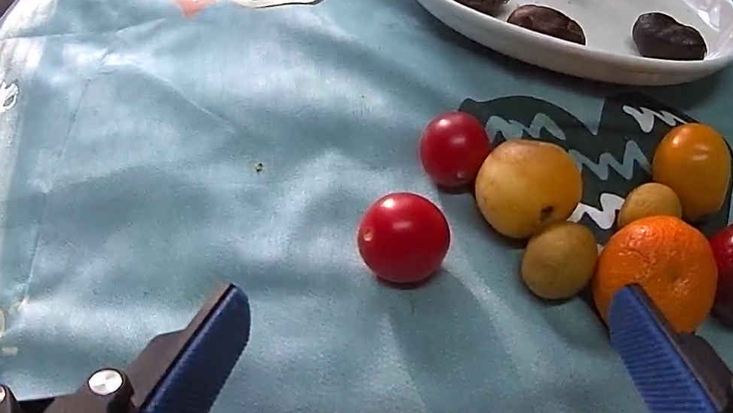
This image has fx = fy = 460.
Question: To move the red cherry tomato at pixel x=404, y=230 onto the spot of the yellow fruit at pixel x=525, y=186 by the shortest path, which way does it go in the image, left or right?
Answer: right

Question: In a horizontally flipped copy of this photo, which side of the yellow fruit at pixel x=525, y=186 would the red cherry tomato at pixel x=404, y=230 be on: left or right?
Answer: right

